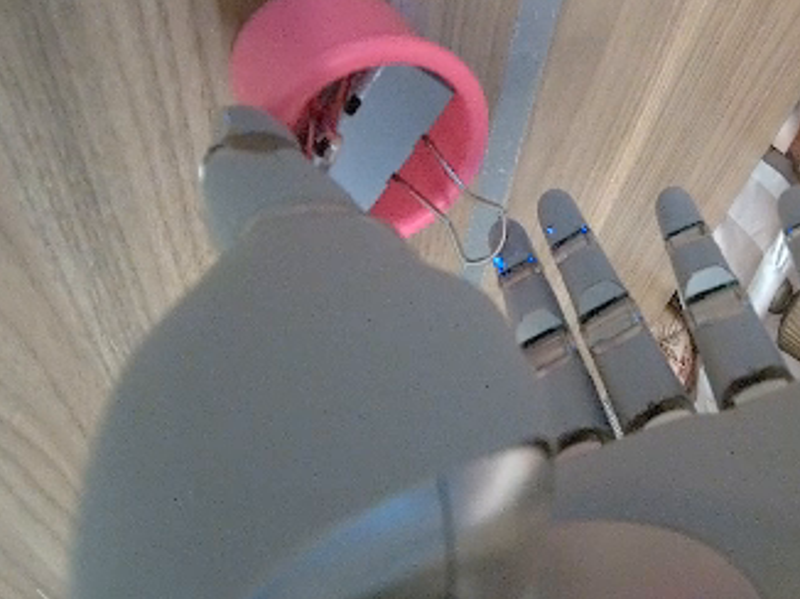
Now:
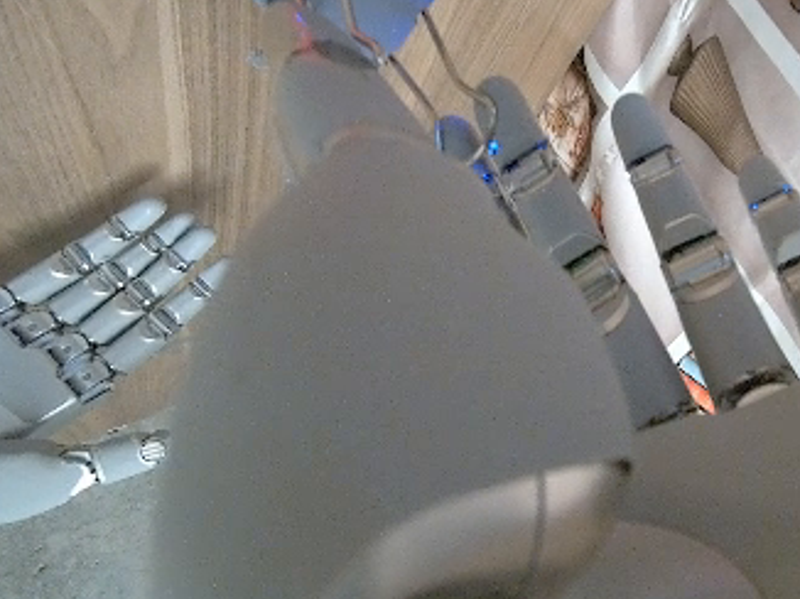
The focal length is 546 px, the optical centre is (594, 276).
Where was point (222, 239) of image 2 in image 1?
hidden
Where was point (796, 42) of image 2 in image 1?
out of view
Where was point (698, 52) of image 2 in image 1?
out of view
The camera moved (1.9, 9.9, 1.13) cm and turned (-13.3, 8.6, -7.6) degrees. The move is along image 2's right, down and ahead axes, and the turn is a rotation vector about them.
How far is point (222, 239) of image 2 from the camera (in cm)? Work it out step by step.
Same point in image 1: hidden, so can't triangulate
Depth ≈ 48.5 cm
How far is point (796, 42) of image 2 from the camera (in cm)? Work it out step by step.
Same point in image 1: out of view, so can't triangulate
Depth ≈ 39.8 cm
